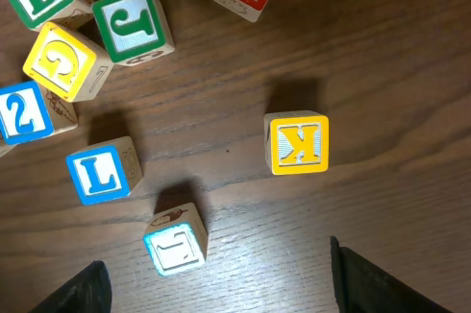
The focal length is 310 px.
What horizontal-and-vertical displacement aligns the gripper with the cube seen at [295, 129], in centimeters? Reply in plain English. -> Relative to where the gripper currently aims, the cube seen at [295, 129] lies 4.3 centimetres right and 2.2 centimetres up.
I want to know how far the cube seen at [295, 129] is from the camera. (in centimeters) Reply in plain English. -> From the lens, the cube seen at [295, 129] is about 16.2 centimetres away.
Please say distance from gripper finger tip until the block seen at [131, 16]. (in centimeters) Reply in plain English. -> Measured from the fingertips, the block seen at [131, 16] is 12.9 centimetres away.
